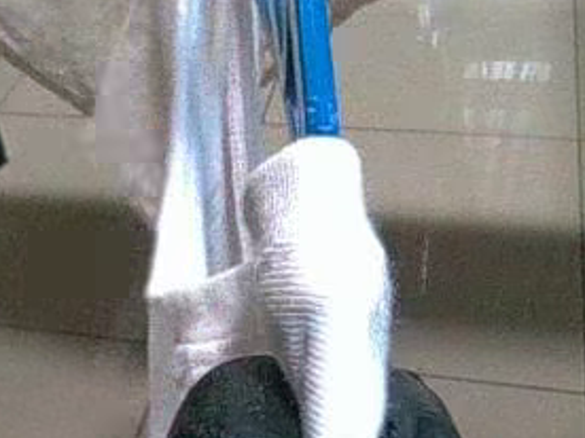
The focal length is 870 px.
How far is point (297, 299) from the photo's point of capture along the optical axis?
2.83 inches

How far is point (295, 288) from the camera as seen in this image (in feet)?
0.237

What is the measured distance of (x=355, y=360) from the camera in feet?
0.234

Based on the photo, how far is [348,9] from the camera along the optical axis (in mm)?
584

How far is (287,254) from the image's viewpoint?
73mm

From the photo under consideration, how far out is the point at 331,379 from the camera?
0.070 metres

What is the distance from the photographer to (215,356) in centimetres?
10.0

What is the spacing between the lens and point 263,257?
7.5 centimetres

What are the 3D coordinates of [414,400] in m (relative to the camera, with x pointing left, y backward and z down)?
(-0.011, -0.075, 0.016)

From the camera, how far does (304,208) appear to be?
7.5cm
